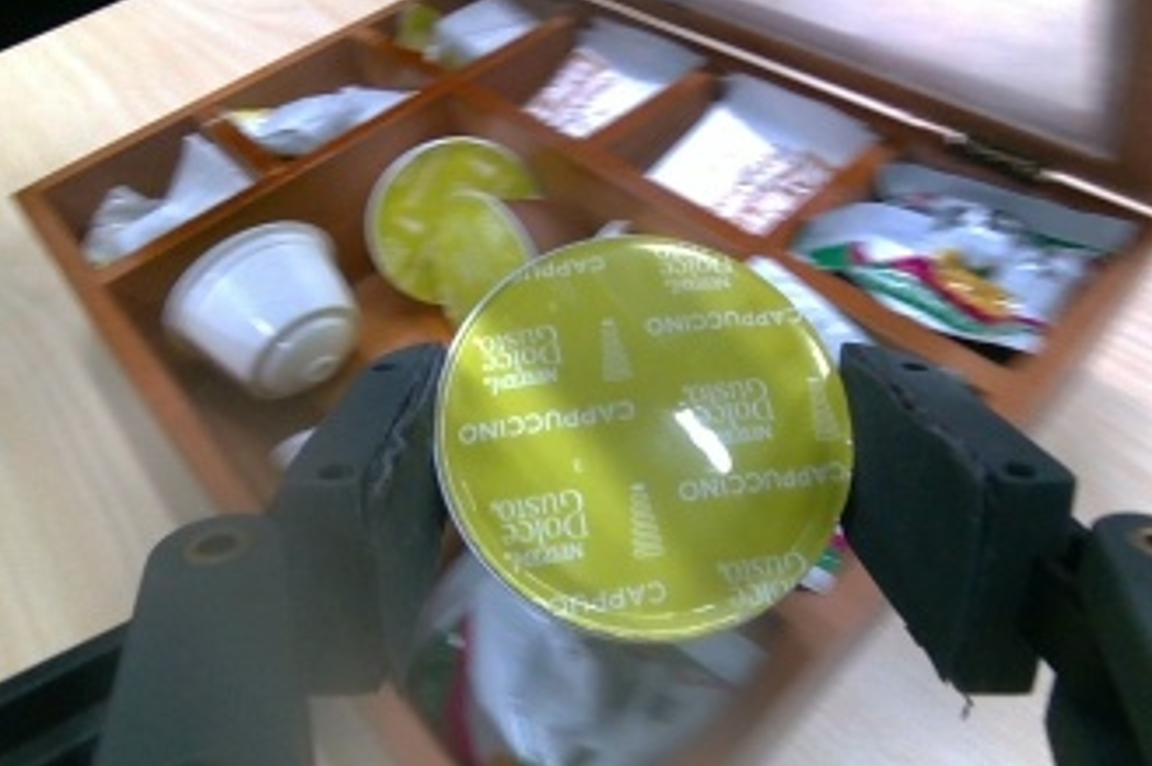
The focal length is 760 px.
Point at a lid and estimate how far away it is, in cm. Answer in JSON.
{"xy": [646, 452], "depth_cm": 8.3}
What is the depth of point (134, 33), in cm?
41.5
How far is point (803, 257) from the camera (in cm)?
18.7
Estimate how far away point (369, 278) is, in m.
0.256
